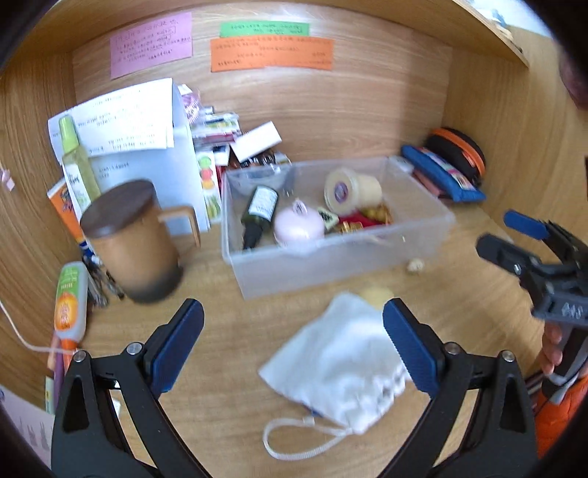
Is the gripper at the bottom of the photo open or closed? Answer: The gripper is open, with its two fingers spread apart.
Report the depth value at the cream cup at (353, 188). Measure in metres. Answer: Roughly 0.281 m.
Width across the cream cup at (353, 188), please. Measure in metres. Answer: Roughly 0.060 m.
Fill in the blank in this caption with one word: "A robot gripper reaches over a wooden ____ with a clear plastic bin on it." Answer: Desk
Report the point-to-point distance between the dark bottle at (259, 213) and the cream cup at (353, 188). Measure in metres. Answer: Roughly 0.124 m.
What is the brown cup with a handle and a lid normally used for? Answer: It is normally used for holding drinks such as coffee or tea.
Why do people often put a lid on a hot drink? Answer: A lid helps keep the drink warm and stops it from spilling.
